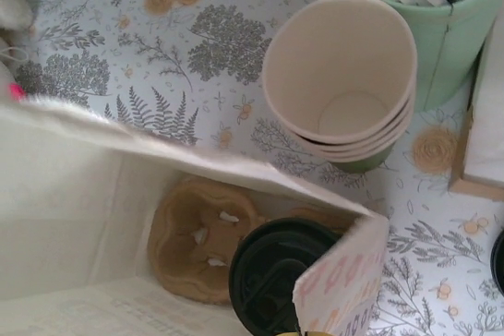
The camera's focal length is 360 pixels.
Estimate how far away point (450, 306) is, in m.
0.321
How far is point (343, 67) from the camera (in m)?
0.268
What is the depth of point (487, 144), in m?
0.283
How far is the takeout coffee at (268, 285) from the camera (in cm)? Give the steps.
Real span ≈ 7.7 cm
Endpoints: (249, 330), (299, 218)
Apparent span = √((299 - 249)² + (330 - 218)²) = 123 px
Depth = focal length · real span / apparent span = 360 · 7.7 / 123 = 22.5 cm
